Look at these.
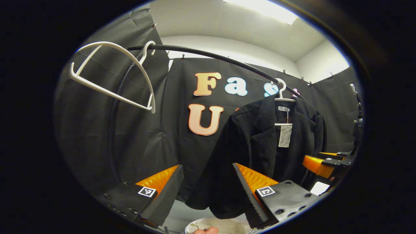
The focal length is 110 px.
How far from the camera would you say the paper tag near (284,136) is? 0.287 meters
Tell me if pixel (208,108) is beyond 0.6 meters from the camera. yes
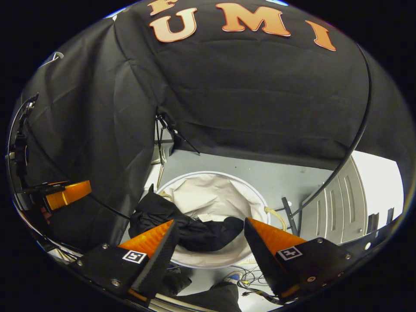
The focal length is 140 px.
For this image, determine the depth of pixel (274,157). 0.973 meters
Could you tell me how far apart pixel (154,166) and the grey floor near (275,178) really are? 0.969 meters
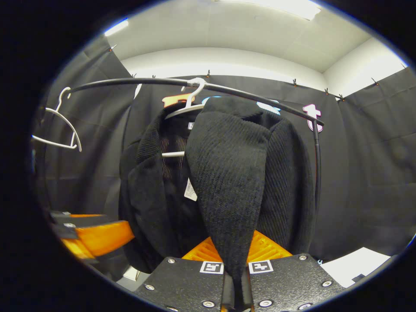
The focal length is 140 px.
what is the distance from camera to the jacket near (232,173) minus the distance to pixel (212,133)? -0.025 meters
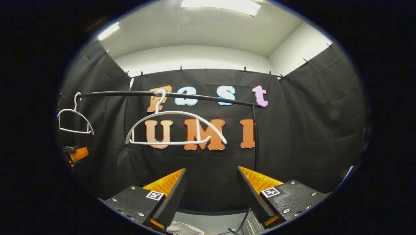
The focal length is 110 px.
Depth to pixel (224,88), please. 0.991 meters
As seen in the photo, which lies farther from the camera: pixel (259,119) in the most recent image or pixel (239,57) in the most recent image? pixel (239,57) in the most recent image
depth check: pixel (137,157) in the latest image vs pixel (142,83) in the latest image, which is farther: pixel (142,83) in the latest image
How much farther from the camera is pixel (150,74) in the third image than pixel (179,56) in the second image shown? 0.489 meters
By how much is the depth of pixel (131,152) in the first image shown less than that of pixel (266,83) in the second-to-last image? 0.346 meters
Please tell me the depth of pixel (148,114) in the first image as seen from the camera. 0.821 meters
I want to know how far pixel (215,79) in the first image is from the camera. 1.100 meters
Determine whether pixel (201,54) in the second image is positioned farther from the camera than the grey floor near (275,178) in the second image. no
